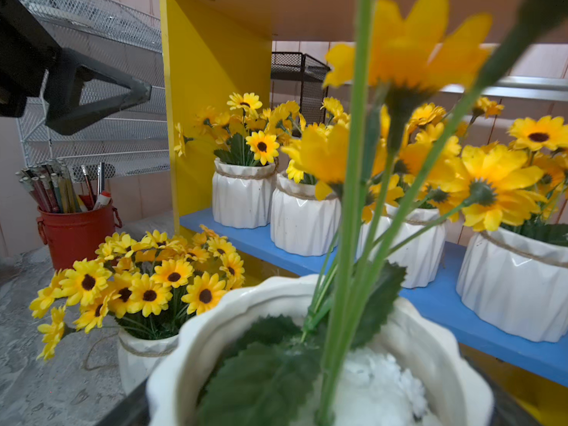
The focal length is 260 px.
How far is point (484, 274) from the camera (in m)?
0.242
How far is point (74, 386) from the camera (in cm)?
28.5
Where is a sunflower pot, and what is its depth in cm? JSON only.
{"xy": [525, 280], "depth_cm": 21.8}
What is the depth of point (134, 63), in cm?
55.2
